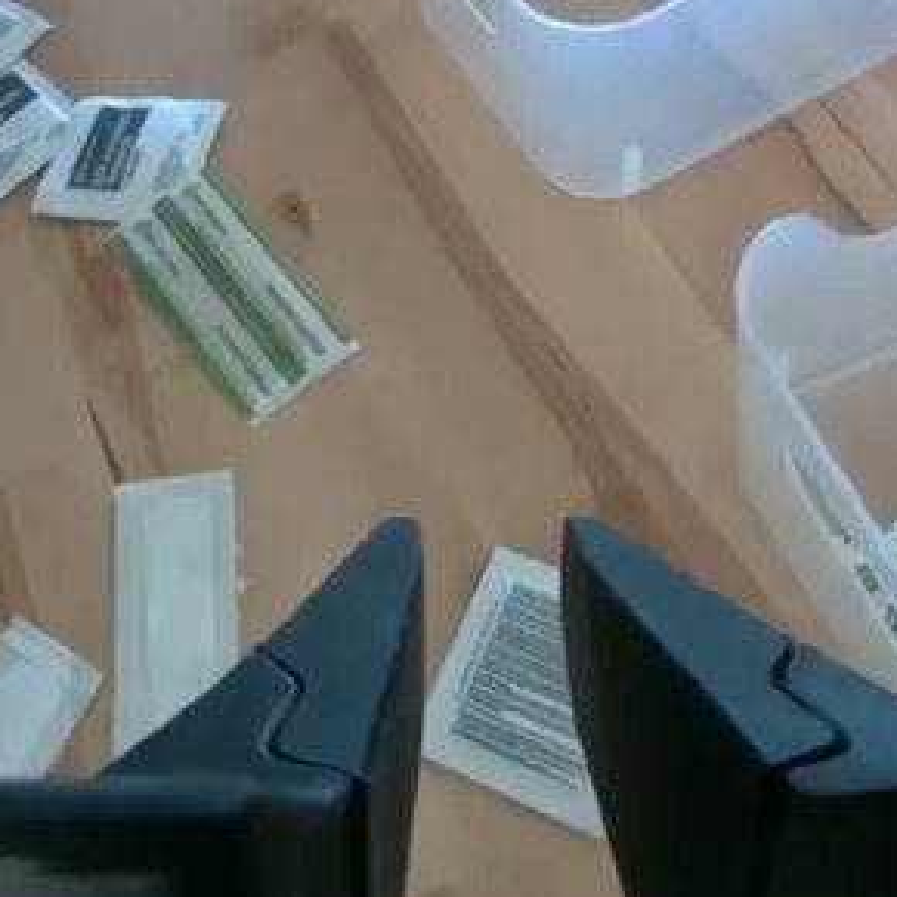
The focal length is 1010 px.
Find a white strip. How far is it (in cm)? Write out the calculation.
Pixel: (177, 607)
Endpoints: (115, 612), (236, 612)
Size in the image = 236 - 115 = 121 px
Actual size ~ 3.4 cm
Distance = focal length * actual size / size in the image = 1010 * 3.4 / 121 = 28.4 cm
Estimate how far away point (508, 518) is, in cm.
27.1
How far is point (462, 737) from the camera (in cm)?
24.8
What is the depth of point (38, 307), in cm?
32.5
